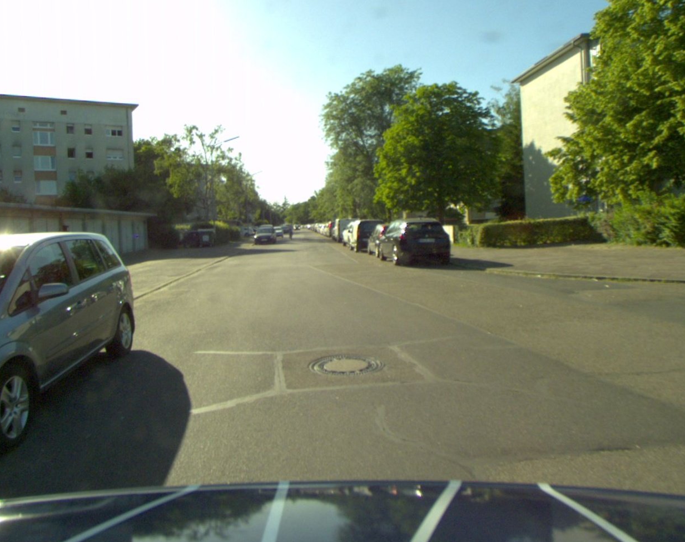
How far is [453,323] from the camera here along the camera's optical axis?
8039 millimetres

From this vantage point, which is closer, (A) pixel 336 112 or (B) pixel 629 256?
(B) pixel 629 256

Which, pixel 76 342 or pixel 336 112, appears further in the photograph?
pixel 336 112

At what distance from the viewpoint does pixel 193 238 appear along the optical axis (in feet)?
126

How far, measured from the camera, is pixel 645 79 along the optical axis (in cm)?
2076

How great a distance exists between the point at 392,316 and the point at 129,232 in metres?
30.3

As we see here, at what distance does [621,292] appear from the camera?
35.4ft

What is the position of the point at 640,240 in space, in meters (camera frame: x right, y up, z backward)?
(10.77, 1.24, -20.12)

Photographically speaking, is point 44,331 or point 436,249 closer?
point 44,331

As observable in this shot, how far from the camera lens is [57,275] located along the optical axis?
15.5 feet

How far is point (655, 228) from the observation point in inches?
759

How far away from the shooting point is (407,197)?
116ft

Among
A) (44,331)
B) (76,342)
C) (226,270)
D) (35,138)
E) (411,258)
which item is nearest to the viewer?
(44,331)

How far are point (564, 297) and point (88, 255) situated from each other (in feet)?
28.0

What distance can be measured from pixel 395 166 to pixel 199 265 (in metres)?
18.1

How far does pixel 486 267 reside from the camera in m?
15.7

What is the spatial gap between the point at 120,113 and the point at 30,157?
10.9 metres

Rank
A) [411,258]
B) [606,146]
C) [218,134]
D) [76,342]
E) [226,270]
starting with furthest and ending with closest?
[218,134] > [606,146] > [226,270] > [411,258] > [76,342]

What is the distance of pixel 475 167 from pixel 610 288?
2365cm

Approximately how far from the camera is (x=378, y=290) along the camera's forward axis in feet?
38.7

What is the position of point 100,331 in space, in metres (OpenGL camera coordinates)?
(-2.66, -0.66, -5.29)

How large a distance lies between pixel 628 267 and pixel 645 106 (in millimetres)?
13389

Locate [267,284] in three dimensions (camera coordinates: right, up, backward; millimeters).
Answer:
(-2211, -357, -14011)
